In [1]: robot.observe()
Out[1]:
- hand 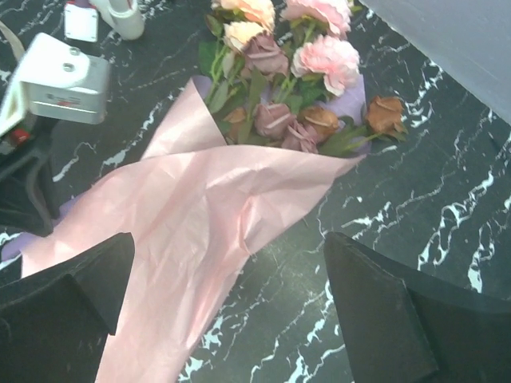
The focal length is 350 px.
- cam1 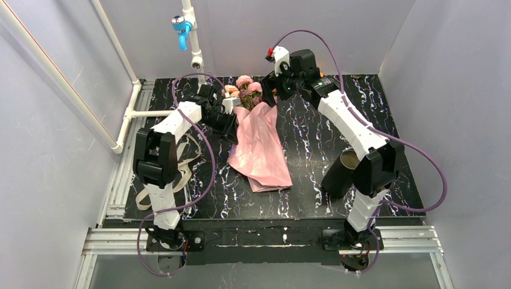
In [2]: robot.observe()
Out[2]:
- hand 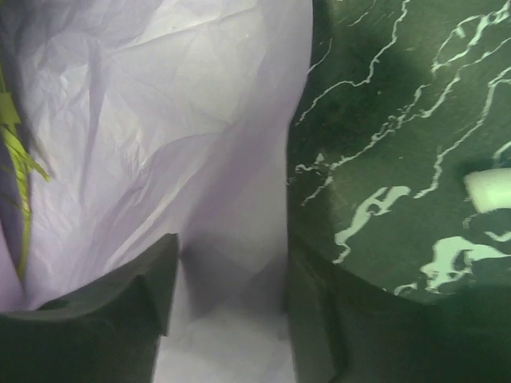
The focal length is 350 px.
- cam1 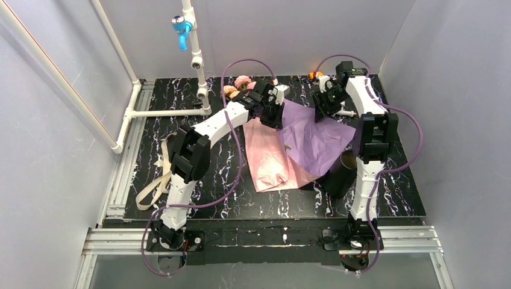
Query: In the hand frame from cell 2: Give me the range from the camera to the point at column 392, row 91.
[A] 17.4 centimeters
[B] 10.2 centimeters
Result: A
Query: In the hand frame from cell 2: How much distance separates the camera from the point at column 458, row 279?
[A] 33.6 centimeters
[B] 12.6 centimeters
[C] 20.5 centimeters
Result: C
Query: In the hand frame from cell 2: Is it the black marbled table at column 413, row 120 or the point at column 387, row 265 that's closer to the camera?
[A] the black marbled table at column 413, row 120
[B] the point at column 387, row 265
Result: A
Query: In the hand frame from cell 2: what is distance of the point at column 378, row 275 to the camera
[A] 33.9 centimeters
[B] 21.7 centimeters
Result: B
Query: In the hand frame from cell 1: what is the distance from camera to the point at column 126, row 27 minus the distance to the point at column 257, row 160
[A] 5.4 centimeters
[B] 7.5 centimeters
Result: B
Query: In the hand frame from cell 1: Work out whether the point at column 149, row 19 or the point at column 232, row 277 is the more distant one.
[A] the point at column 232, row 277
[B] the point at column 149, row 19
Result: B
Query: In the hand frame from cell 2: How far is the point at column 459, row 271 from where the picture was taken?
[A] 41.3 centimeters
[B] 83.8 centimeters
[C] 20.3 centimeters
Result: C
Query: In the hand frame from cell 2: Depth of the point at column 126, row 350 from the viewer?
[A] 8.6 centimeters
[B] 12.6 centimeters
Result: A
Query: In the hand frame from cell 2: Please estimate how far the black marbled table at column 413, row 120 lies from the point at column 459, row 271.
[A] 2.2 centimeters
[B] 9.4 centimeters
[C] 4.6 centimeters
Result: B
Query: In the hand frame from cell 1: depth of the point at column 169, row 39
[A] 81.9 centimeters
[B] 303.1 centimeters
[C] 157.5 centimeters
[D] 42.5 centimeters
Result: D
